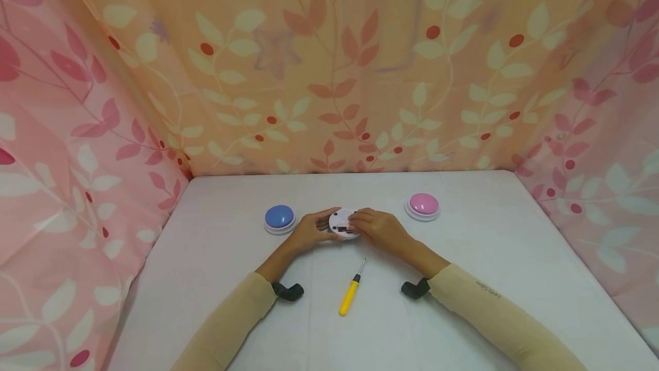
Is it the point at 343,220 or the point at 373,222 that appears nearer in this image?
the point at 373,222

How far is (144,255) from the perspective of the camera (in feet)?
1.866

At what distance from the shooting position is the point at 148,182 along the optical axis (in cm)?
59.0

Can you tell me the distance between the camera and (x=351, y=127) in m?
0.627

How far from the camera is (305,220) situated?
56.0 cm

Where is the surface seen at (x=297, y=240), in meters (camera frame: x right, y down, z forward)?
(-0.072, 0.134, 0.528)

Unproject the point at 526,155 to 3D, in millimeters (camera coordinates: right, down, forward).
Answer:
(569, -97, 700)

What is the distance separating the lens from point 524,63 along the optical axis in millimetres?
501

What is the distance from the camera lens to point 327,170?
0.765m

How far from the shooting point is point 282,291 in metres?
0.478

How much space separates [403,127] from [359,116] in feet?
0.408

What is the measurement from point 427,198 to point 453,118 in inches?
9.27

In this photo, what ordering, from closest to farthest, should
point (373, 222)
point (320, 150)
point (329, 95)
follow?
point (373, 222)
point (329, 95)
point (320, 150)

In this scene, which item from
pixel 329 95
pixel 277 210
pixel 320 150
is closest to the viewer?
pixel 329 95

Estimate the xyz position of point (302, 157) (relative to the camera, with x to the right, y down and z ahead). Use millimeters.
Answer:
(-83, -92, 722)

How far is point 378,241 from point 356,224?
0.069 meters

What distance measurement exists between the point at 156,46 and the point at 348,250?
2.006ft

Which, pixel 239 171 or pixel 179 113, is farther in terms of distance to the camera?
pixel 239 171

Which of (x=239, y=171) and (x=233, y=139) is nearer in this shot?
(x=233, y=139)

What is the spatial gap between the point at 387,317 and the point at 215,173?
0.647 m

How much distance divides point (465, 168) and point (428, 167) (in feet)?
0.367

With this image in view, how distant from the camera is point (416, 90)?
545 millimetres

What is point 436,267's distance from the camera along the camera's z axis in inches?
18.04
